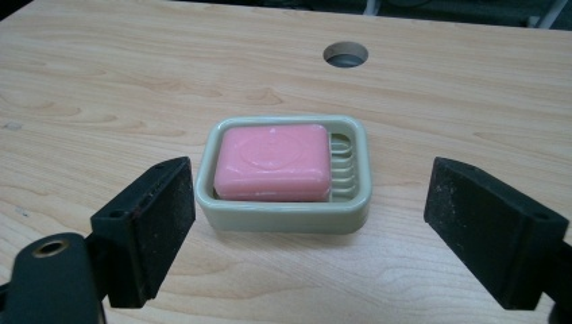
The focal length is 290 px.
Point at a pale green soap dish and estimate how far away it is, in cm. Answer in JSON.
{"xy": [283, 216], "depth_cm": 19.4}
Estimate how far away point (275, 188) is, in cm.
19.1
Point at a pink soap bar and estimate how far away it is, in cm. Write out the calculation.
Position in the image: (273, 162)
Edges: (217, 163), (329, 163)
Size in the image = 329 - 217 = 112 px
Real size ≈ 7.6 cm
Distance = focal length * real size / size in the image = 290 * 7.6 / 112 = 19.7 cm
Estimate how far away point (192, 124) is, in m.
0.288
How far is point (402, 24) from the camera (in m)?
0.356
